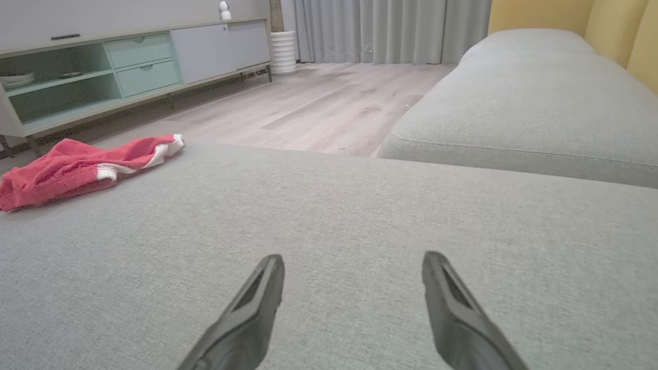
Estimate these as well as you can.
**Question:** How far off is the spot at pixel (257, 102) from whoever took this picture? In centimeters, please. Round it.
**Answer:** The depth is 258 cm.

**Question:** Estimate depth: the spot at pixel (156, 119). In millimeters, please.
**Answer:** About 2375 mm from the camera.

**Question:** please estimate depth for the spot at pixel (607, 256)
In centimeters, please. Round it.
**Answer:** Around 23 cm.

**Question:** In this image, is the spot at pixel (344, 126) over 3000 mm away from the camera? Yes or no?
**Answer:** No

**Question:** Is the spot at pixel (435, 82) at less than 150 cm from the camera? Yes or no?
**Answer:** No

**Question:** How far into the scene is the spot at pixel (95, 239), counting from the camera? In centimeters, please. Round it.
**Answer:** That's 32 cm.

